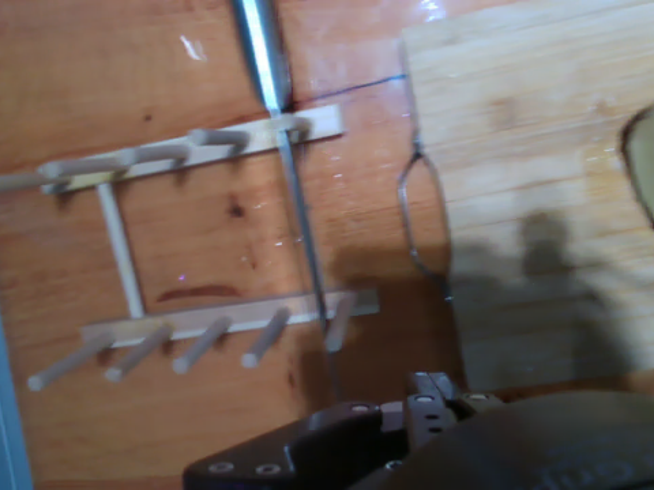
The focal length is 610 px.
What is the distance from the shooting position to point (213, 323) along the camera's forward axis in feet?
1.401

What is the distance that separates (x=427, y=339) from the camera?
43.1cm

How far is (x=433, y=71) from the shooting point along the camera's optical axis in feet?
1.272

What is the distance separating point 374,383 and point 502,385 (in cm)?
8.8

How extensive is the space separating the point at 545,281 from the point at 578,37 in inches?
5.95

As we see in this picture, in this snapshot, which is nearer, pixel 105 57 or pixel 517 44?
pixel 517 44

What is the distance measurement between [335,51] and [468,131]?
10.2 centimetres

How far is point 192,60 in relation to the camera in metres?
0.420

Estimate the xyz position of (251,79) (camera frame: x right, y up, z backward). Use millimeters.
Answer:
(-40, 87, -323)

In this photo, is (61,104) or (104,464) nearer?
(61,104)

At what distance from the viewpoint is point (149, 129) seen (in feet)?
1.411

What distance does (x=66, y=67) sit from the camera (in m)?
0.430

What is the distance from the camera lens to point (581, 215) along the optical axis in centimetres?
39.1

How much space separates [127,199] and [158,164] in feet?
0.120

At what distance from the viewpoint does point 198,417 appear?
45.9cm

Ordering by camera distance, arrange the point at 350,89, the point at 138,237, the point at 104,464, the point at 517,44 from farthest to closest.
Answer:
the point at 104,464 > the point at 138,237 > the point at 350,89 > the point at 517,44

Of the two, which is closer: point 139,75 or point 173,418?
point 139,75

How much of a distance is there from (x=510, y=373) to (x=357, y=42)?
9.50 inches

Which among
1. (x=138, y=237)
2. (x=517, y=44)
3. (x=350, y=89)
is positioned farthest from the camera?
(x=138, y=237)

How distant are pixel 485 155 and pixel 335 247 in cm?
11.7

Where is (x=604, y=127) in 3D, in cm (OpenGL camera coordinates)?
(17.1, 7.2, -38.2)

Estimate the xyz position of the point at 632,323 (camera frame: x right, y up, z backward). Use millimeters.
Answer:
(196, -50, -398)

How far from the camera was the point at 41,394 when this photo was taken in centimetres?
47.1
